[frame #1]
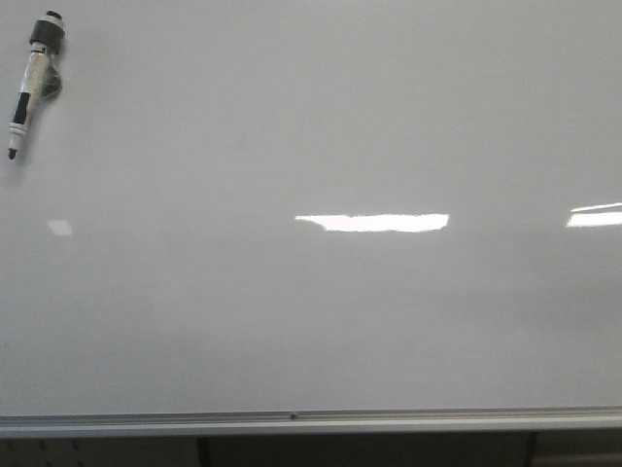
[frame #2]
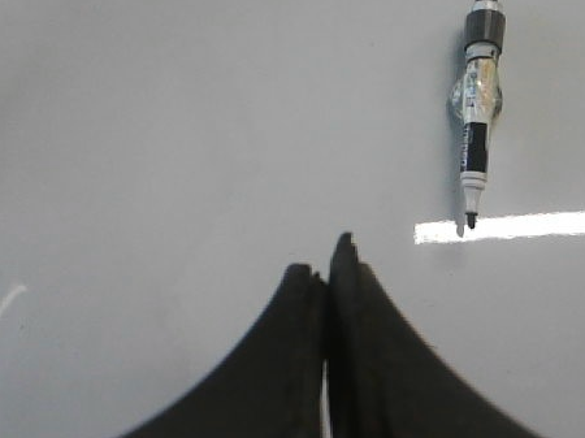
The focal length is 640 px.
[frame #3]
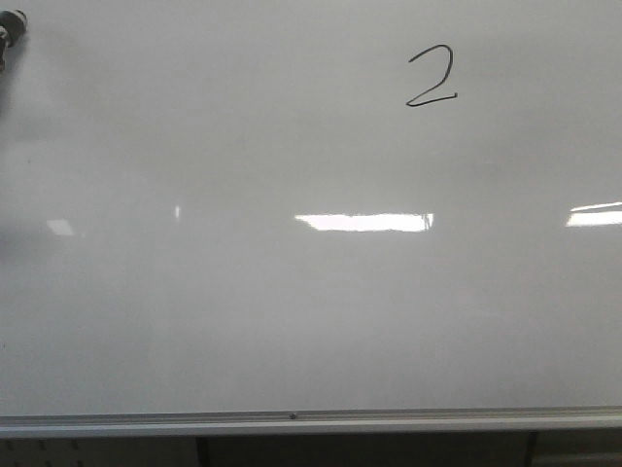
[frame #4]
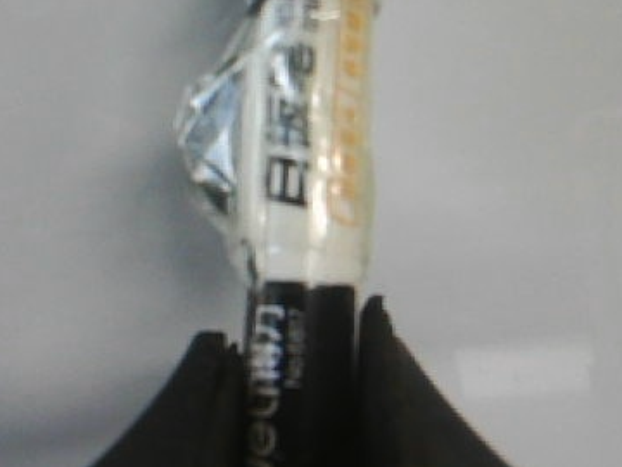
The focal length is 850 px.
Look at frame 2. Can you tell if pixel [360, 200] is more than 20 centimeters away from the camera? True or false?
True
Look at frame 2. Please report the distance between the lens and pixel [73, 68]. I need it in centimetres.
40.9 centimeters
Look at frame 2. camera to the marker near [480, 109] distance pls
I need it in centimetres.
34.6 centimeters
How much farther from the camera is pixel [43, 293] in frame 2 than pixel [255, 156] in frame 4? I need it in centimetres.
28.2 centimeters
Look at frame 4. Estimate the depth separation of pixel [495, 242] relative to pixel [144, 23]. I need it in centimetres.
2.2 centimeters
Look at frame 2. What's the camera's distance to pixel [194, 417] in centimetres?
7.1 centimeters
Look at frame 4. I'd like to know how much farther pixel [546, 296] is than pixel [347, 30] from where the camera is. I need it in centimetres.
6.0 centimeters
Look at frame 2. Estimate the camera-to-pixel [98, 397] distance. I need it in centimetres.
38.1 centimeters
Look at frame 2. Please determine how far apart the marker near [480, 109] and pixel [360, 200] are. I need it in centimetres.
8.6 centimeters
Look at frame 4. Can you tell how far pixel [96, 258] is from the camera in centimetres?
16.3 centimeters
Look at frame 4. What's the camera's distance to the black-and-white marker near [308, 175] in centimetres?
10.9 centimeters
